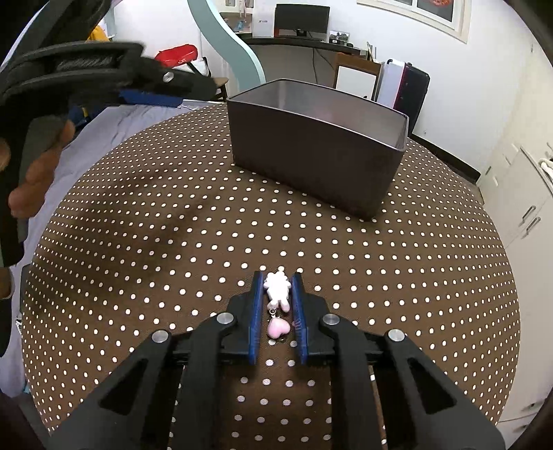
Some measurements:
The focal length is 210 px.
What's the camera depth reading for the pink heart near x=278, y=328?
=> 10.6 cm
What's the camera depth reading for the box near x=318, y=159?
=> 14.7 cm
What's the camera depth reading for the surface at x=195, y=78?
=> 9.9 cm
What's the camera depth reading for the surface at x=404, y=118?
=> 15.5 cm
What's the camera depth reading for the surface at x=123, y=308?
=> 11.0 cm
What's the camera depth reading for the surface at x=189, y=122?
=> 27.0 cm
